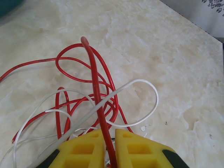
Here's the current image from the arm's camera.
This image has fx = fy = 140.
Question: Give me the range from the camera to the spot at pixel [162, 21].
[A] 0.113 m [B] 0.206 m [C] 0.374 m
Answer: C

Question: Which of these two is further from the camera: the spot at pixel [156, 162], the spot at pixel [31, 147]?
[A] the spot at pixel [156, 162] [B] the spot at pixel [31, 147]
Answer: B

Question: Depth ordering question: the spot at pixel [182, 11] in front of the spot at pixel [165, 121] relative to the camera?
[A] No [B] Yes
Answer: A

Question: What's the depth to the spot at pixel [162, 147]?
[A] 0.305 m [B] 0.066 m [C] 0.654 m [D] 0.142 m
Answer: B

Question: How much is the distance from the spot at pixel [31, 147] to the spot at pixel [165, 121]?
[A] 0.117 m [B] 0.432 m [C] 0.280 m [D] 0.181 m
Answer: D

Question: Distance of the spot at pixel [219, 52] from the lens?
[A] 0.394 m [B] 0.244 m [C] 0.151 m
Answer: A

Question: Find the distance between the spot at pixel [219, 52] and the spot at pixel [162, 147].
[A] 0.872 m [B] 0.457 m
Answer: B

